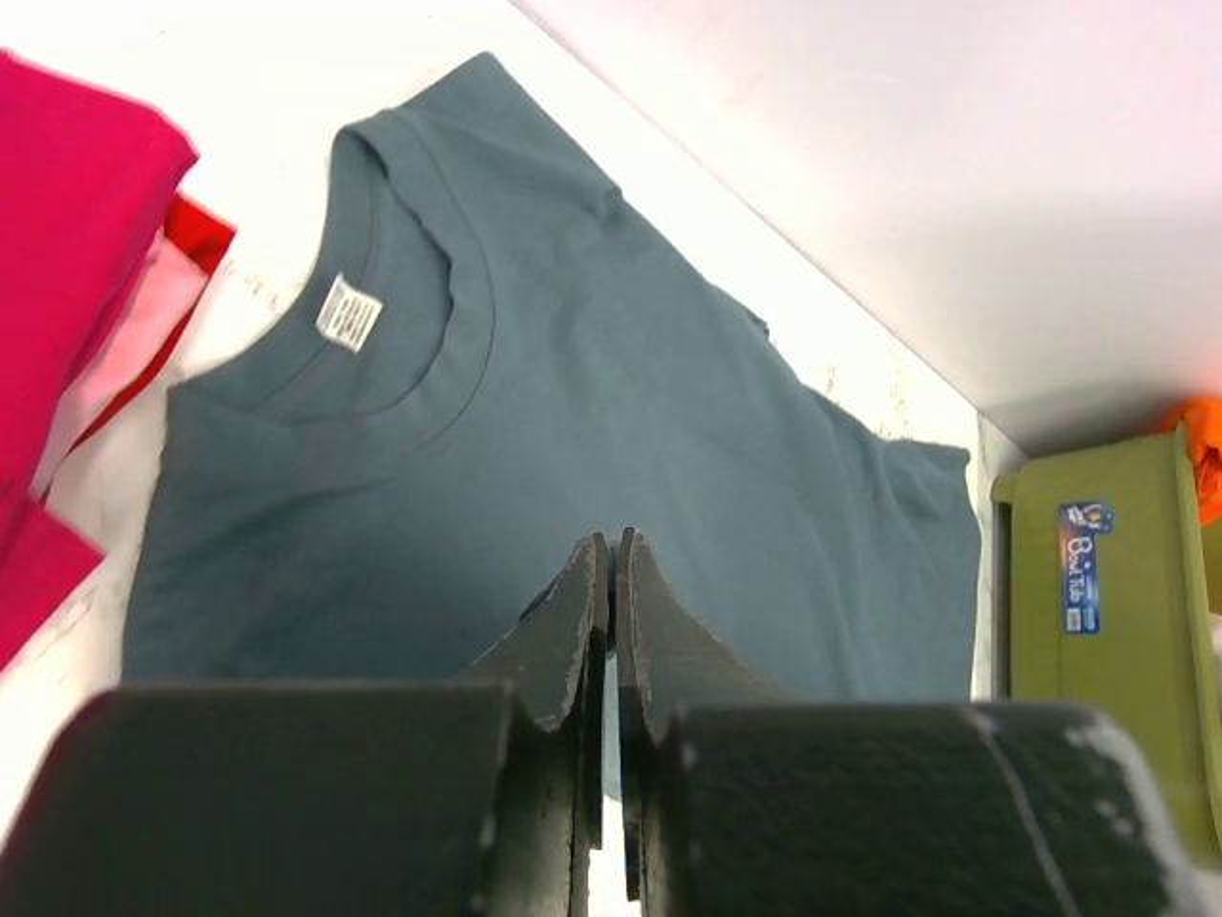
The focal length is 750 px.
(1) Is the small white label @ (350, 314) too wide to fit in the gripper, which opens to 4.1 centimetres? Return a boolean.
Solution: false
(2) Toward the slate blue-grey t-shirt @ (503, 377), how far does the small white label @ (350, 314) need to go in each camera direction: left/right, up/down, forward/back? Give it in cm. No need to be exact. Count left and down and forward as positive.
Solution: -6, +2, +5
